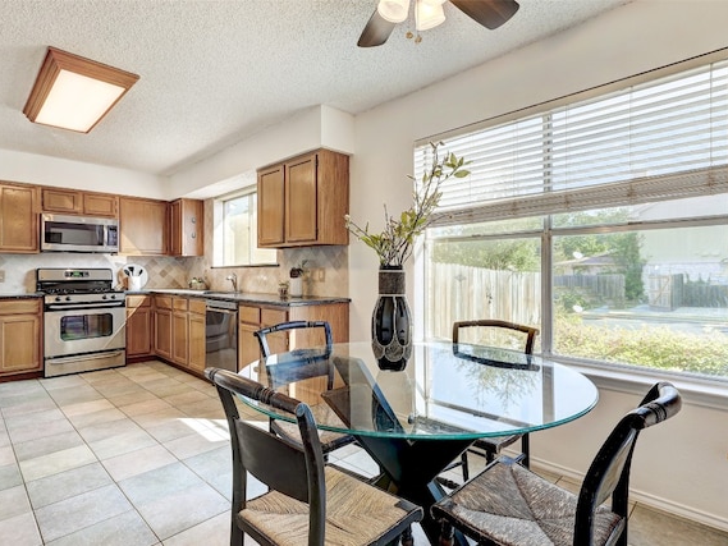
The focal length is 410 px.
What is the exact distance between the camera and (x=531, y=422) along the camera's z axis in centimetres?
122

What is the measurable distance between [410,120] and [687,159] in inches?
71.8

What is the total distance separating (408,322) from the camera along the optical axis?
194cm

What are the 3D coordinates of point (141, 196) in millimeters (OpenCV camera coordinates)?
(-3020, -1041, 5495)

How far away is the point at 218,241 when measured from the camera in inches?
220

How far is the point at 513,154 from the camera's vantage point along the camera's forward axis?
2602mm

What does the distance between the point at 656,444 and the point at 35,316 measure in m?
5.61

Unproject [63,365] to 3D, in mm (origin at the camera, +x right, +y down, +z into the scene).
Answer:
(-3374, 1033, 4539)

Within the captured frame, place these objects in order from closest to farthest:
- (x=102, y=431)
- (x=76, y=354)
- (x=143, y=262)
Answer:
1. (x=102, y=431)
2. (x=76, y=354)
3. (x=143, y=262)

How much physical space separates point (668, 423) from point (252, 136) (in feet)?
13.0

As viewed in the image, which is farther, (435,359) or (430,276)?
(430,276)

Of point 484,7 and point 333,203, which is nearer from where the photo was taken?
point 484,7

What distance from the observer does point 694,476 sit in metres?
1.93

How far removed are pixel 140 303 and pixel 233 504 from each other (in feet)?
15.5

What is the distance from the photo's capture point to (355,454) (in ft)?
8.64

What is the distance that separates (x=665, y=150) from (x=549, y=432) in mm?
1637

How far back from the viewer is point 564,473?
7.64 ft

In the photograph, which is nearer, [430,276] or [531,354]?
[531,354]

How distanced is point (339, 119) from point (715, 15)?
247 centimetres

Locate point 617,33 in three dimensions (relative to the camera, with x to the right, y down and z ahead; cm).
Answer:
(134, -127, 217)

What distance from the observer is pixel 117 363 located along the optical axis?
4933mm

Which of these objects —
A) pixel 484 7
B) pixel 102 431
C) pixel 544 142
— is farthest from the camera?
pixel 102 431

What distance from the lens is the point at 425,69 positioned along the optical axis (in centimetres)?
280
